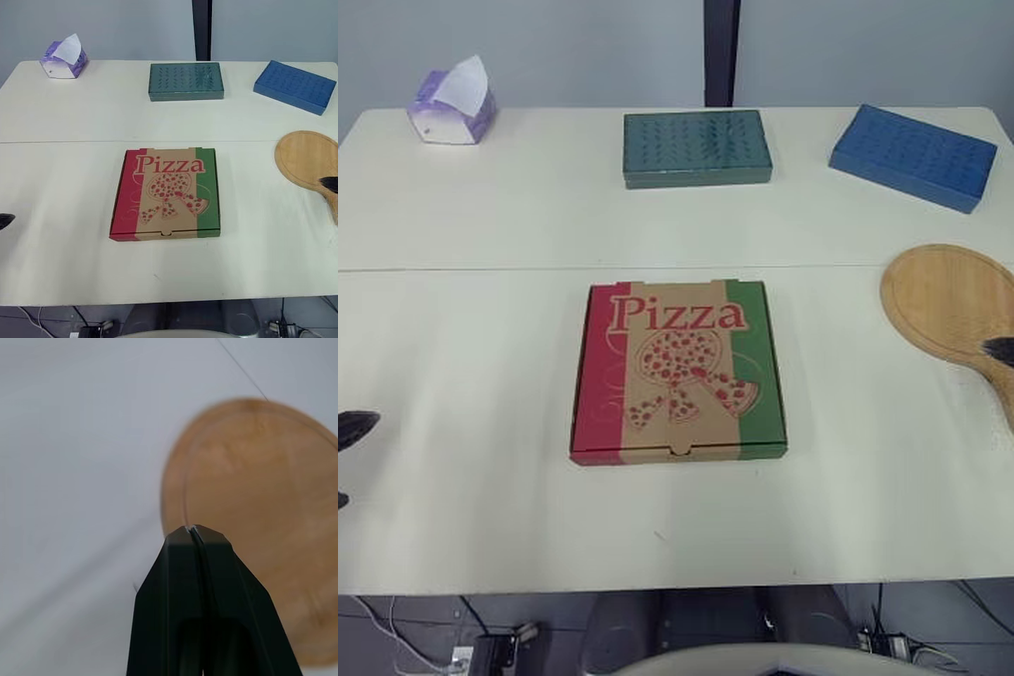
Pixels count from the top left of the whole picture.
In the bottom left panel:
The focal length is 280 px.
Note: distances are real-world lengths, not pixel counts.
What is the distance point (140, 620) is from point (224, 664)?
22 millimetres

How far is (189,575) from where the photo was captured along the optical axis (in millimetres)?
66

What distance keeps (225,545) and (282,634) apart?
26 mm

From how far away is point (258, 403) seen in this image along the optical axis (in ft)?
0.853

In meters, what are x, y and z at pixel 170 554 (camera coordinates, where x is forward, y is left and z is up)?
(0.072, 0.000, -0.012)

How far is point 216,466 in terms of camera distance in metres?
0.217

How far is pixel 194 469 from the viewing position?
0.692ft

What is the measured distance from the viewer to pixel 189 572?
67 millimetres

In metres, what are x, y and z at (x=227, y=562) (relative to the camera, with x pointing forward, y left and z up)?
(0.070, -0.015, -0.014)

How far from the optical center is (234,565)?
2.74 inches

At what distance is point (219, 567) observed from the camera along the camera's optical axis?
0.222 ft

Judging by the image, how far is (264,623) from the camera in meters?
0.060

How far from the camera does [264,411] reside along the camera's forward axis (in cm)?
25.9

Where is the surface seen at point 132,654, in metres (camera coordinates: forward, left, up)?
(0.055, 0.007, -0.030)
